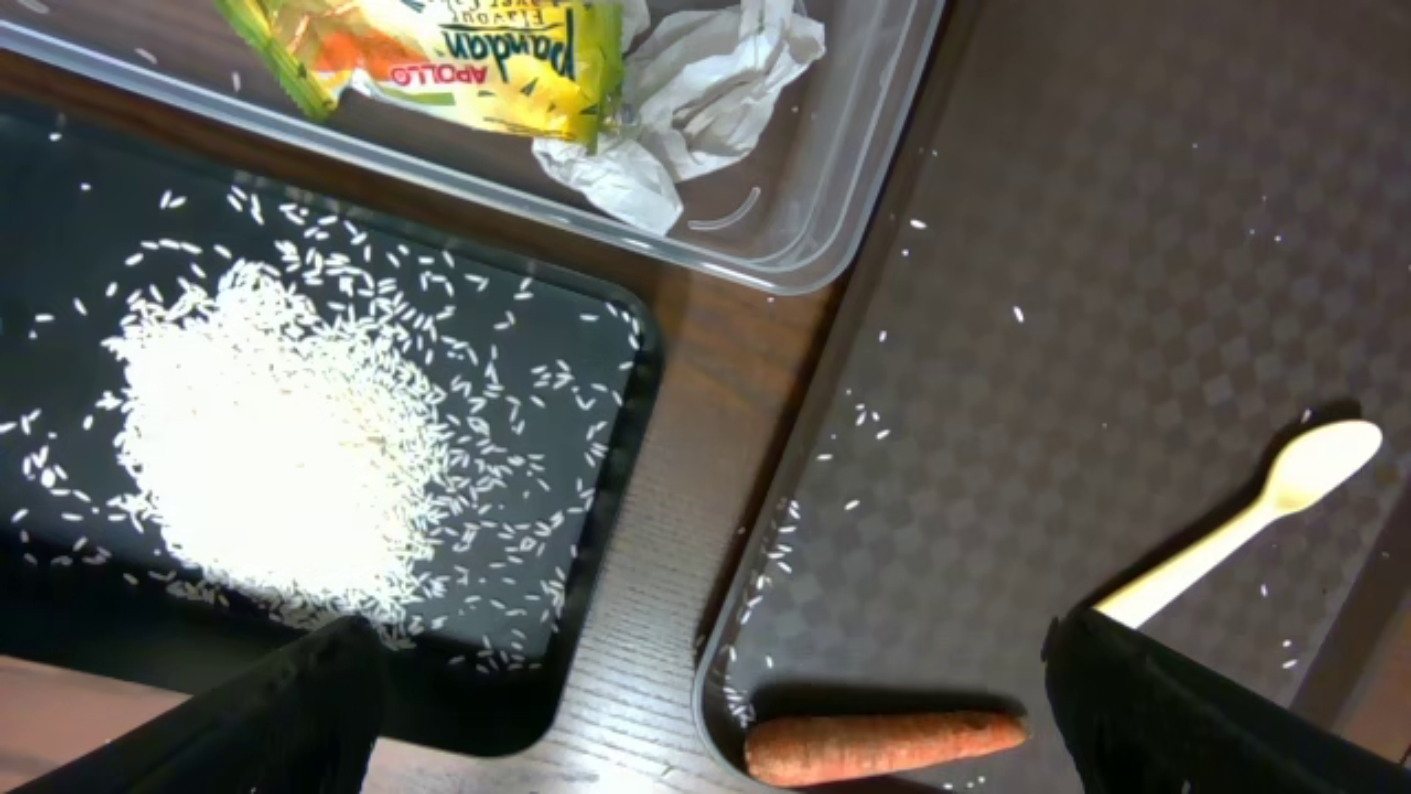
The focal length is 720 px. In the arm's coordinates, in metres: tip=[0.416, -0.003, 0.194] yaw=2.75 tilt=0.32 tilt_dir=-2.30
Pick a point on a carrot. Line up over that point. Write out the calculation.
Carrot: pixel (805, 750)
Spot straight below the gripper: (655, 404)
Error right in the picture ≈ 0.066 m
Error up in the picture ≈ -0.154 m
Picture right, in the arm's axes = (cos(yaw), sin(yaw)) = (cos(2.75), sin(2.75)) = (-0.924, 0.382)
Picture up, in the arm's axes = (-sin(yaw), cos(yaw)) = (-0.382, -0.924)
Move = error right * picture right + error up * picture up = 0.066 * (-0.924, 0.382) + (-0.154) * (-0.382, -0.924) = (-0.002, 0.168) m
Goal = tip + move = (0.416, -0.003) + (-0.002, 0.168) = (0.414, 0.165) m
Distance to move = sqrt((-0.002)^2 + 0.168^2) = 0.168 m
Lined up before moving (within 0.02 m)? 0.168 >= 0.02, so no
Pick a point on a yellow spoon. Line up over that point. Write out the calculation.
Yellow spoon: pixel (1326, 455)
Spot straight below the gripper: (655, 404)
Error right in the picture ≈ 0.301 m
Error up in the picture ≈ -0.024 m
Picture right, in the arm's axes = (cos(yaw), sin(yaw)) = (cos(2.75), sin(2.75)) = (-0.924, 0.382)
Picture up, in the arm's axes = (-sin(yaw), cos(yaw)) = (-0.382, -0.924)
Move = error right * picture right + error up * picture up = 0.301 * (-0.924, 0.382) + (-0.024) * (-0.382, -0.924) = (-0.269, 0.137) m
Goal = tip + move = (0.416, -0.003) + (-0.269, 0.137) = (0.147, 0.134) m
Distance to move = sqrt((-0.269)^2 + 0.137^2) = 0.302 m
Lined up before moving (within 0.02 m)? 0.302 >= 0.02, so no
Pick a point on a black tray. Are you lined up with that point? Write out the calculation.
Black tray: pixel (84, 177)
Spot straight below the gripper: (655, 404)
Error right in the picture ≈ -0.207 m
Error up in the picture ≈ 0.085 m
Picture right, in the arm's axes = (cos(yaw), sin(yaw)) = (cos(2.75), sin(2.75)) = (-0.924, 0.382)
Picture up, in the arm's axes = (-sin(yaw), cos(yaw)) = (-0.382, -0.924)
Move = error right * picture right + error up * picture up = -0.207 * (-0.924, 0.382) + 0.085 * (-0.382, -0.924) = (0.159, -0.158) m
Goal = tip + move = (0.416, -0.003) + (0.159, -0.158) = (0.575, -0.161) m
Distance to move = sqrt(0.159^2 + (-0.158)^2) = 0.224 m
Lined up (within 0.02 m)? 0.224 >= 0.02, so no
